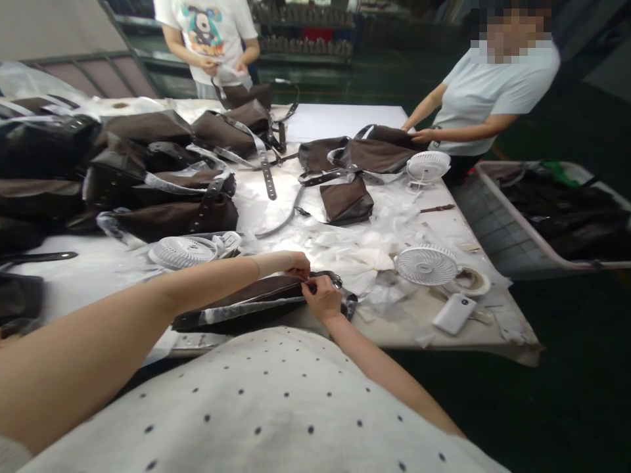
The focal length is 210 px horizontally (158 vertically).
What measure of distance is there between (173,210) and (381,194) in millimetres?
777

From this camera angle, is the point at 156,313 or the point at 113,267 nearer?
the point at 156,313

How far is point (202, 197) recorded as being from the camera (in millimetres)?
681

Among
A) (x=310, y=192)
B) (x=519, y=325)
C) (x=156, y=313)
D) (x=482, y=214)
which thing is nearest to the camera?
(x=156, y=313)

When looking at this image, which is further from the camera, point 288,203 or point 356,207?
point 288,203

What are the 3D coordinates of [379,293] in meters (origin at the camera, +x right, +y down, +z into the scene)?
(0.206, 0.243, 0.676)

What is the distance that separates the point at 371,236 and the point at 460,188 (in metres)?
1.279

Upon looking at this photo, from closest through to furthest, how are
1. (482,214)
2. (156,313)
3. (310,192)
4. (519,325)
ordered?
(156,313) → (519,325) → (310,192) → (482,214)

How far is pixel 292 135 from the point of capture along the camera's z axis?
1.248m

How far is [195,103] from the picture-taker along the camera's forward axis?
1360 millimetres

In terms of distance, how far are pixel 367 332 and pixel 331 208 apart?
563mm

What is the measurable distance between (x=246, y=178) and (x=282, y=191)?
21.3cm

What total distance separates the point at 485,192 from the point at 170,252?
5.454ft

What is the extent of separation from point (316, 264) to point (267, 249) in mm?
191

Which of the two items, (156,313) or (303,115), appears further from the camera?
(303,115)

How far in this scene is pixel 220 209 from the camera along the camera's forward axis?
724mm

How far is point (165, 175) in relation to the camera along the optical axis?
723 millimetres

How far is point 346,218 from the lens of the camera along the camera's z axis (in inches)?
31.09

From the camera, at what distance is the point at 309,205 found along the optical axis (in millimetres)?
920

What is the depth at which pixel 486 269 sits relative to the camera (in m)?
0.724

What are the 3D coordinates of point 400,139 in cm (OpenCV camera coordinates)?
(39.3, -59.8, 97.3)

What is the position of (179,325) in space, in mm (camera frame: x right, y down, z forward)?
(-276, 240, 431)

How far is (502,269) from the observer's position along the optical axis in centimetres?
117.4
